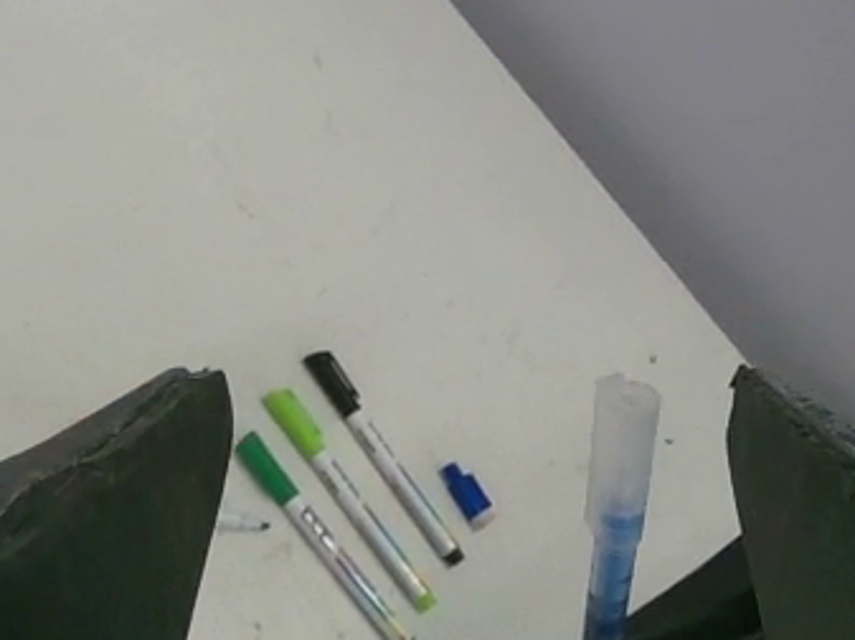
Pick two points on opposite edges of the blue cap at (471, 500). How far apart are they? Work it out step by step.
Physical span ≈ 3.8 cm
Opposite edges: (449, 466), (487, 523)
Span in the image = √((487 - 449)² + (523 - 466)²) = 69 px
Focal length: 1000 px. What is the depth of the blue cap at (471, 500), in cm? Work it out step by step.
Distance = focal length × physical span / span in the image = 1000 × 3.8 / 69 = 55.1 cm
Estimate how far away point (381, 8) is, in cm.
77.1
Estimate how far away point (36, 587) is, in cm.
8.9
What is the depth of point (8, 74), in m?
0.570
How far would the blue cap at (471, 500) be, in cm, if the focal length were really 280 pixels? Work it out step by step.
Distance = focal length × physical span / span in the image = 280 × 3.8 / 69 = 15.4 cm
